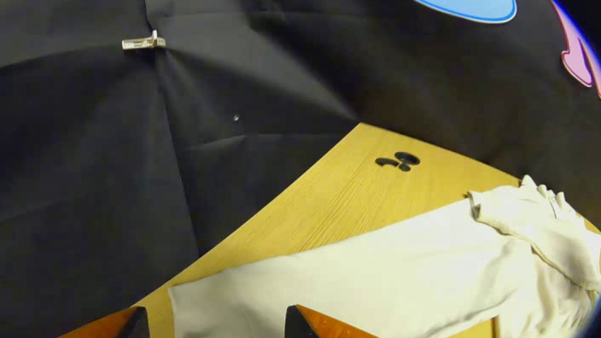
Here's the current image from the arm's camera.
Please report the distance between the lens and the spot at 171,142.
57.0 centimetres.
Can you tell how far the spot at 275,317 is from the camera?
19.7 centimetres.
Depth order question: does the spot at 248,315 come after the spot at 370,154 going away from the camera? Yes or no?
No.
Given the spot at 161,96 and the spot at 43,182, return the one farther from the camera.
The spot at 161,96.
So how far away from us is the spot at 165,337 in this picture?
16.3 centimetres.
